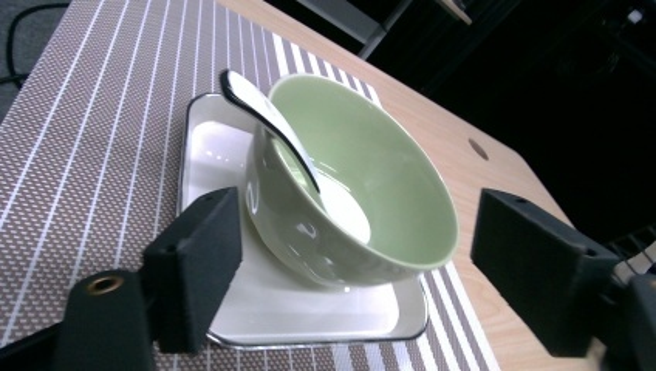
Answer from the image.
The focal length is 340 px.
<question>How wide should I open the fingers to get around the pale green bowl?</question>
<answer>Around 11.1 centimetres.</answer>
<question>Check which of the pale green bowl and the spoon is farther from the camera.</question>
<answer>The pale green bowl.</answer>
